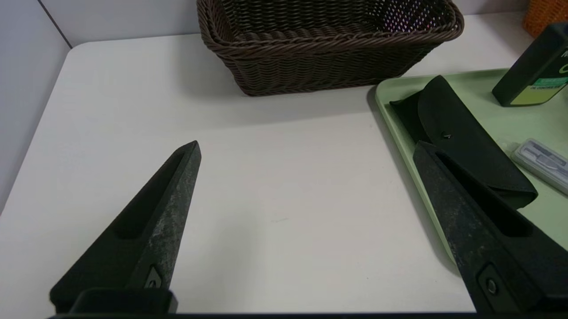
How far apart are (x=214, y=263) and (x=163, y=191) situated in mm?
197

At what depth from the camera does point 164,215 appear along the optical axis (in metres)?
0.081

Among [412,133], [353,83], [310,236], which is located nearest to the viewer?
[310,236]

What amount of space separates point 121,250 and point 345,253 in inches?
9.25

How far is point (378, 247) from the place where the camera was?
0.274 meters

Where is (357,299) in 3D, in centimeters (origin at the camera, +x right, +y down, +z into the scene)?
(6.6, 12.4, 24.8)

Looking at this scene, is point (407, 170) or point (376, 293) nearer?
point (376, 293)

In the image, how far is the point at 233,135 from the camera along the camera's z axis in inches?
13.63

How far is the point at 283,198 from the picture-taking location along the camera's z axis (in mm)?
301

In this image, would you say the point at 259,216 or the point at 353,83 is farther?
the point at 353,83

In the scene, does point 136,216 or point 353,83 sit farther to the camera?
point 353,83

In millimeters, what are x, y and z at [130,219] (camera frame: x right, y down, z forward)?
(-41, 17, 77)

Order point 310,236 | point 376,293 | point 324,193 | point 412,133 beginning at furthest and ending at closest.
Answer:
point 412,133
point 324,193
point 310,236
point 376,293

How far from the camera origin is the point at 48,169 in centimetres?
31.6

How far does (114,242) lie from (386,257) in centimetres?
25.4

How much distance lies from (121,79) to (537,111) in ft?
1.852

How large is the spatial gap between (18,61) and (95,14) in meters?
0.129

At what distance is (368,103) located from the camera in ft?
1.247

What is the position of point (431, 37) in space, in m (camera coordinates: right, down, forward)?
(0.162, -0.129, 0.306)

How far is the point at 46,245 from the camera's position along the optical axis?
0.270 meters

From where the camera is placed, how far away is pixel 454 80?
1.321 feet

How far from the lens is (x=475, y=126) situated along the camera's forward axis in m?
0.308

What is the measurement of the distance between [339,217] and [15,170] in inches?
14.22
